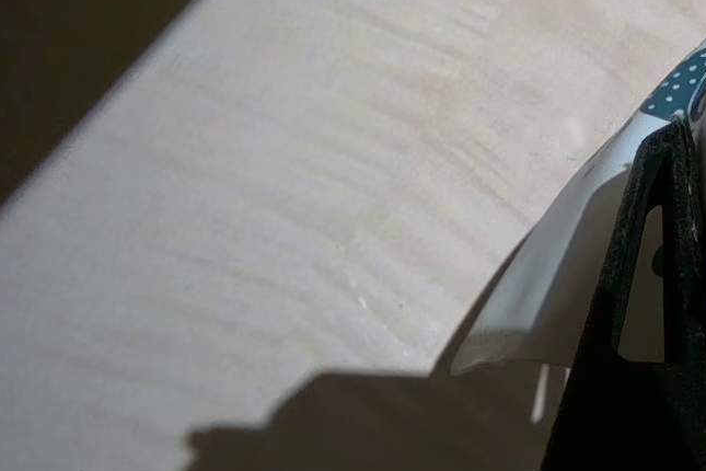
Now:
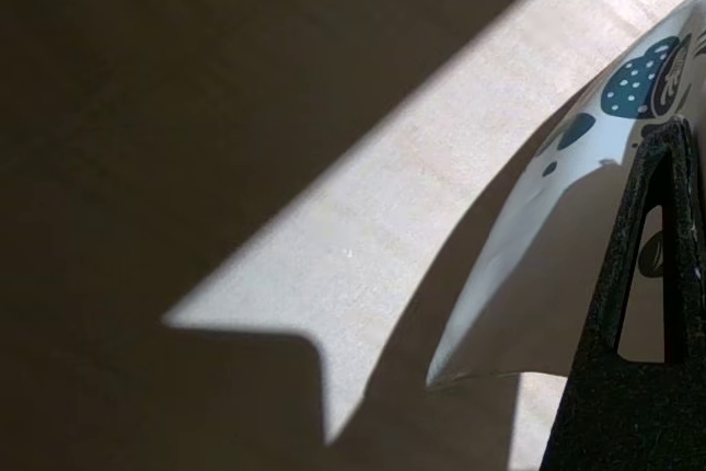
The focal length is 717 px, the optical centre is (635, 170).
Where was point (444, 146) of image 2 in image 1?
[210, 65]
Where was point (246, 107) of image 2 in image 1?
[0, 65]
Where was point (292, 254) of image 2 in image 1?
[69, 185]
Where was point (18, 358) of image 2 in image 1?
out of view
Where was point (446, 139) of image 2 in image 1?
[210, 59]
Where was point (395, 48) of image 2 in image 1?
out of view
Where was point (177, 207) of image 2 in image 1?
out of view
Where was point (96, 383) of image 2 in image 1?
out of view
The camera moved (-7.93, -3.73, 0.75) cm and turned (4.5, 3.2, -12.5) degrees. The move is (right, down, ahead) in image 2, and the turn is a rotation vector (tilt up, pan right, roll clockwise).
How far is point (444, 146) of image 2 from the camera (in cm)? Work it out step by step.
Match in image 1: (210, 65)
Lens distortion: small
With the camera's turn undone = (210, 65) rotated by (-4.5, -3.2, 12.5) degrees = (188, 24)
Shift in x = 188 - 444 = -256 px
Pixels from centre = 188 - 635 = -447 px
Depth = (focal length * move right - pixels from centre * move ahead) / shift = (717 * (-7.93) - (-447) * 0.75) / (-256) = (-5685.81 - (-335.25)) / (-256) = -5350.56 / (-256) = 20.9 cm
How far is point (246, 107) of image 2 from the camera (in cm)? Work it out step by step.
Match in image 1: (0, 65)
Lens distortion: too large to triangulate
Depth ~ 18.2 cm
